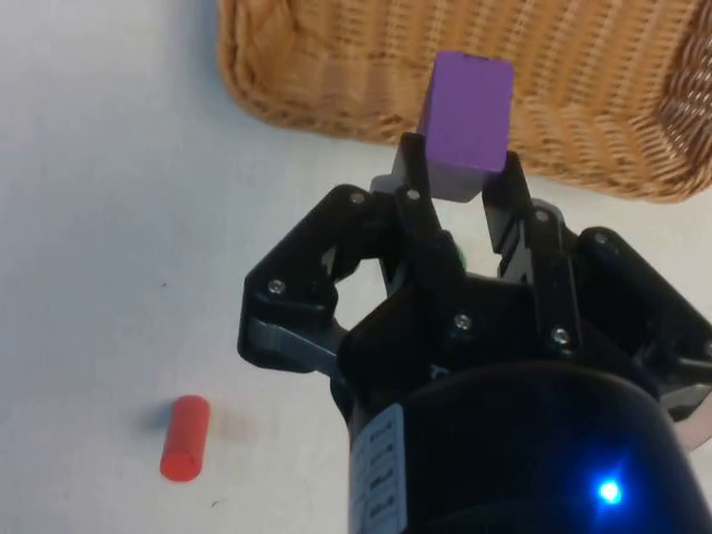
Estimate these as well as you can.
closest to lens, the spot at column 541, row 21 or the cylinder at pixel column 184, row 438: spot at column 541, row 21
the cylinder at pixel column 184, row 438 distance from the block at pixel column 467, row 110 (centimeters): 35.1
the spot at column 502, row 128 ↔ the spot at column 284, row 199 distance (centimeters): 24.3
